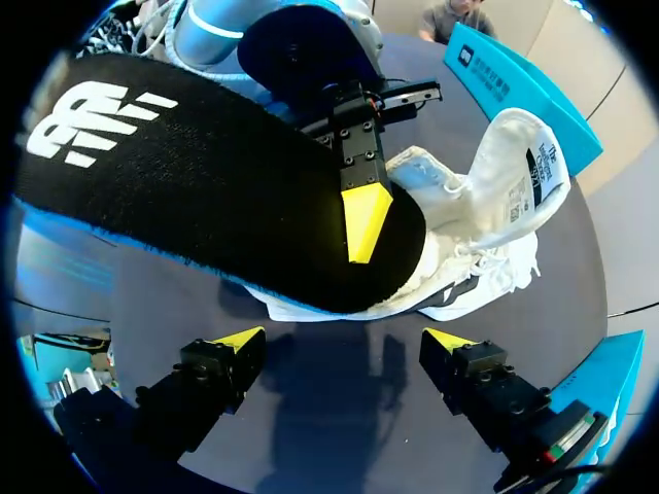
which is deeper the point at column 361, row 362 or the point at column 250, row 345
Answer: The point at column 361, row 362.
What's the z-distance of the point at column 187, row 273 from the camera? Round it. Write numbers in words.
Answer: Nineteen centimetres.
Find the depth of the point at column 397, row 349. Round it. Write numbers in words.
Answer: Eighteen centimetres.
Estimate the distance that separates the point at column 309, row 340 and the point at column 361, row 362. Round it. Write numbers in words.
Answer: Five centimetres.
Roughly how far is the point at column 305, row 325 from the point at column 187, row 273 in the actual scene? Round it. Write numbers in words.
Answer: Fourteen centimetres.
